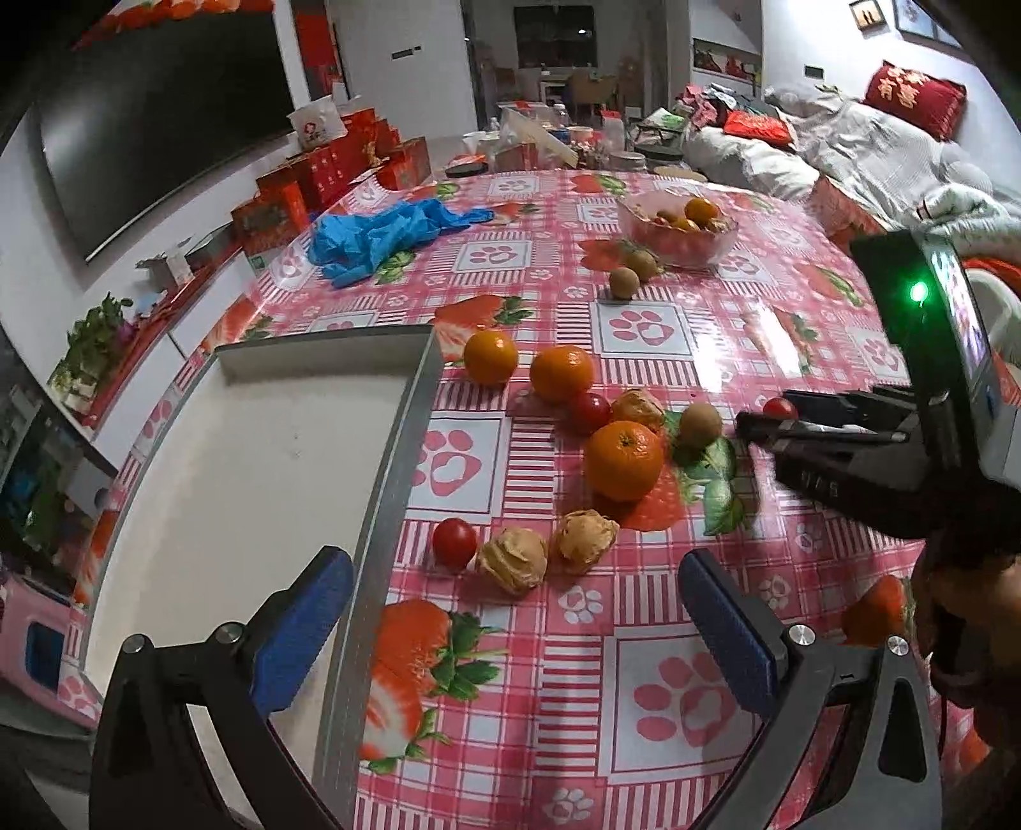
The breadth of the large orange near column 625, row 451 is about 3.7 cm.
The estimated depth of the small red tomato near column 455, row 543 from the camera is 17.1 cm.
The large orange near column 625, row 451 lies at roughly 17.3 cm from the camera.
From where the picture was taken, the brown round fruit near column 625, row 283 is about 28.5 cm away.
